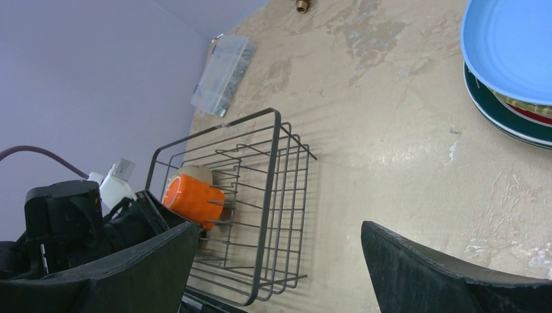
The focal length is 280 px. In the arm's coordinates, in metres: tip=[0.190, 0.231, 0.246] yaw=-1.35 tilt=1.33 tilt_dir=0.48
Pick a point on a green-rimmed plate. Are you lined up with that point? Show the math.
Green-rimmed plate: at (526, 130)
Where the gripper would land if lowered vertically: (438, 266)
Gap right in the picture ≈ 0.112 m
Gap up in the picture ≈ 0.098 m
Picture right, in the arm's axes = (cos(yaw), sin(yaw)) = (cos(-1.35), sin(-1.35)) = (0.219, -0.976)
Picture up, in the arm's axes = (-sin(yaw), cos(yaw)) = (0.976, 0.219)
Move = gap right × picture right + gap up × picture up = 0.112 × (0.219, -0.976) + 0.098 × (0.976, 0.219) = (0.120, -0.088) m
Goal = tip + move = (0.190, 0.231) + (0.120, -0.088) = (0.310, 0.143) m
Length of the move = √(0.120² + (-0.088)²) = 0.149 m
Lined up (within 0.02 m)? 0.149 ≥ 0.02, so no
